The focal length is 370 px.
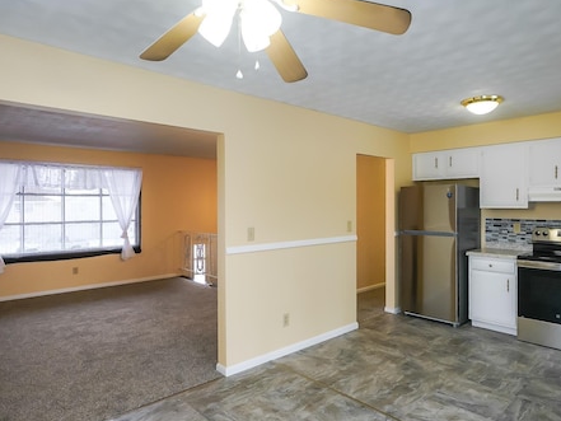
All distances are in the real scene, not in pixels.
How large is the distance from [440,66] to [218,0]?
1.90 meters

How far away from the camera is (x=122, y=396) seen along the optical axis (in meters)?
2.96

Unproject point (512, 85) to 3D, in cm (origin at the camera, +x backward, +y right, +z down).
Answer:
(-289, 188, -101)

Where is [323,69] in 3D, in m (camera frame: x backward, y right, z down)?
(-2.64, 0.32, -1.01)

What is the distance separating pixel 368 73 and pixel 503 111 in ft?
6.34

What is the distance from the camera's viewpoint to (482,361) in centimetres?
332

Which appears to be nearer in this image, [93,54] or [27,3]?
[27,3]

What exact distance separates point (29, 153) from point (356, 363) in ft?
18.7

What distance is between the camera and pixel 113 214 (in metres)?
6.92

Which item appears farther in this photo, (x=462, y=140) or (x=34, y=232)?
(x=34, y=232)

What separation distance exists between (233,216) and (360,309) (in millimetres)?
2701

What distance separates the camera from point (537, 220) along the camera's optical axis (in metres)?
4.09

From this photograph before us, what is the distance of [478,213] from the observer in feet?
14.8

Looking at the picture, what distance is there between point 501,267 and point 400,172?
1679 mm

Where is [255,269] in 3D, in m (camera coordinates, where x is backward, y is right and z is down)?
(-3.38, -0.22, 0.52)

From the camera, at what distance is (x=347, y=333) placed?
13.6 feet

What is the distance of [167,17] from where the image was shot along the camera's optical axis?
1973mm

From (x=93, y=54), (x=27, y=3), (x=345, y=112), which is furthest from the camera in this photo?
(x=345, y=112)

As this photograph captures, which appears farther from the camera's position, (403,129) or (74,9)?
(403,129)

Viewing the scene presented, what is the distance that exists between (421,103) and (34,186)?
583cm

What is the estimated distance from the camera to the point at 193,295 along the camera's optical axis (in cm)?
603

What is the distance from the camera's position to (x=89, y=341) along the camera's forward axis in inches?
164

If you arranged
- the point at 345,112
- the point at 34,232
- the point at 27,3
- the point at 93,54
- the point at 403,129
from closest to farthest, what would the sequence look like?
1. the point at 27,3
2. the point at 93,54
3. the point at 345,112
4. the point at 403,129
5. the point at 34,232
